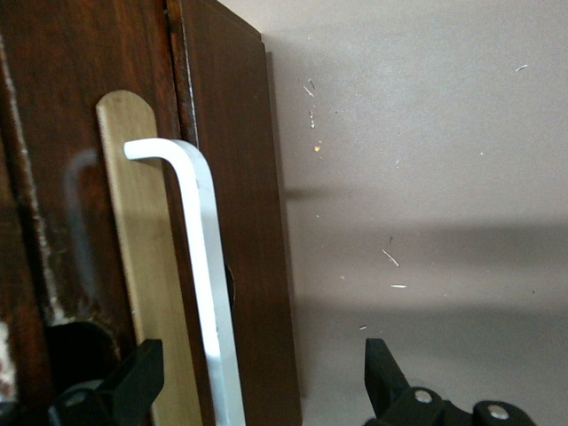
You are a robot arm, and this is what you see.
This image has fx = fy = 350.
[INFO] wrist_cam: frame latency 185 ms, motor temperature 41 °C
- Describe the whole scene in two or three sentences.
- A dark brown wooden cabinet with worn, chipped edges stands on the left, with a pale wooden strip and a white metal handle on its front. A plain greyish wall or panel with scattered scratches and chips fills the right side. Two black gripper fingers show along the bottom of the view.
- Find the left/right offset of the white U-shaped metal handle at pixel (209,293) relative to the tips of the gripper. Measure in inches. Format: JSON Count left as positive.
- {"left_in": 0.8}
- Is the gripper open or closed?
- Open
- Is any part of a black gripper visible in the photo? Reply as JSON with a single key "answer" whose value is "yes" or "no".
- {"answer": "yes"}
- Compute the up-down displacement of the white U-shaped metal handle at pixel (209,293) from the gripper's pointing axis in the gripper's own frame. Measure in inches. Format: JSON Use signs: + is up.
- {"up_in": 1.3}
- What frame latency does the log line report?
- 185 ms
